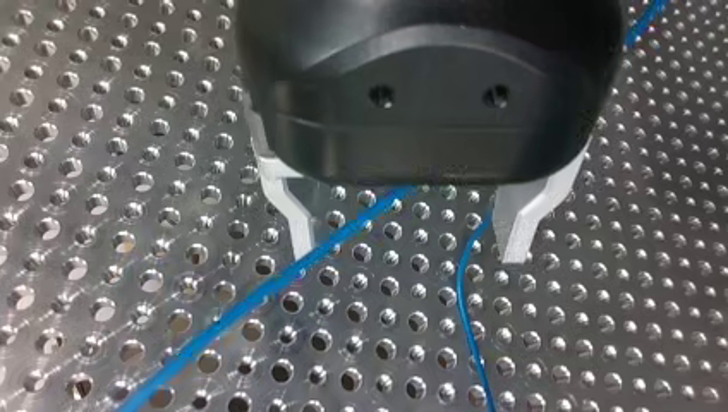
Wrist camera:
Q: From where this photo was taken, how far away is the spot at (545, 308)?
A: I'd estimate 0.255 metres.
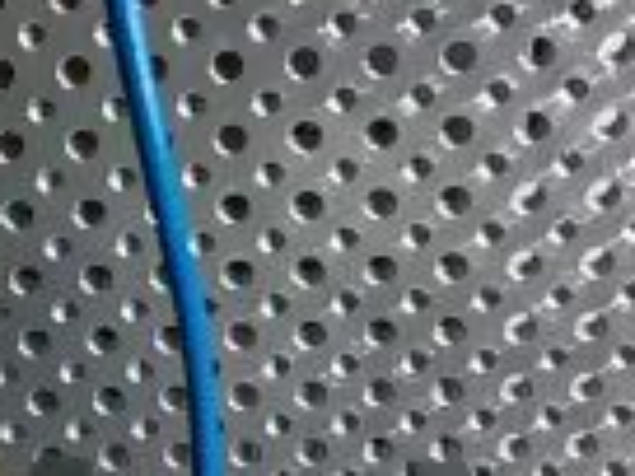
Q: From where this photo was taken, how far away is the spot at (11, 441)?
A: I'd estimate 0.416 metres.
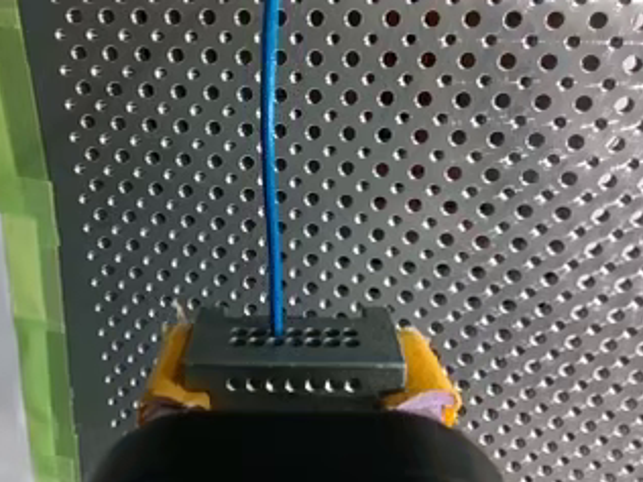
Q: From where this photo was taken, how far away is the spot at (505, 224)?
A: I'd estimate 0.361 metres.
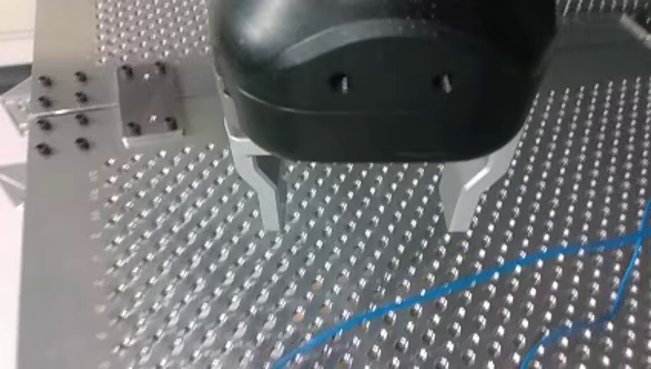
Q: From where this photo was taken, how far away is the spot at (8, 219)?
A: I'd estimate 0.367 metres.
